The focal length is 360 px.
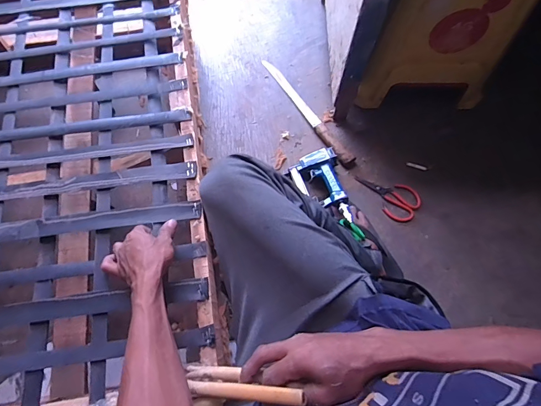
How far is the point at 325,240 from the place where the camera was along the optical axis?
57.0cm

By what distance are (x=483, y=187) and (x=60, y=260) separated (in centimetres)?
105.3

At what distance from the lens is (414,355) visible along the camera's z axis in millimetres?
405

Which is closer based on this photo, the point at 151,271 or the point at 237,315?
the point at 151,271

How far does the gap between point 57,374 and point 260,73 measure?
92.5cm

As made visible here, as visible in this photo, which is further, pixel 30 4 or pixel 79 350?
pixel 30 4

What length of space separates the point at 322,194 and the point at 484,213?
1.407ft

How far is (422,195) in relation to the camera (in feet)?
3.195

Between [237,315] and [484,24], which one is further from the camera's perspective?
[484,24]

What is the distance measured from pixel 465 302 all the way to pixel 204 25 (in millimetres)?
1086

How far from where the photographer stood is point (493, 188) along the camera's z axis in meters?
1.024

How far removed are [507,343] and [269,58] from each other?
98.3cm

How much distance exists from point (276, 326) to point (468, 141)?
33.76 inches

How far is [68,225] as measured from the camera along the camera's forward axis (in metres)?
0.587

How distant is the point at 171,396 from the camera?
14.91 inches

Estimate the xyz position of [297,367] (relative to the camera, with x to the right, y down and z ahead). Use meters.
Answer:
(0.029, 0.183, 0.406)

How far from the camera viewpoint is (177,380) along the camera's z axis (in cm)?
40.1

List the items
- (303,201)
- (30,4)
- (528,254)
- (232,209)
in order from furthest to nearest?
1. (528,254)
2. (30,4)
3. (303,201)
4. (232,209)

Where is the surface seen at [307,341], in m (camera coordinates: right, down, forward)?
(0.041, 0.159, 0.421)

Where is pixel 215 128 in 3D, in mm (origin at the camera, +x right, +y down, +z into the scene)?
(-160, -215, 1021)

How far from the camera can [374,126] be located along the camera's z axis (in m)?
1.063

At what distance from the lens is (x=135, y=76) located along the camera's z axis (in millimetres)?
722

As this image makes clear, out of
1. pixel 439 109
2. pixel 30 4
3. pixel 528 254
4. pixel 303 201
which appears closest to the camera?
pixel 303 201
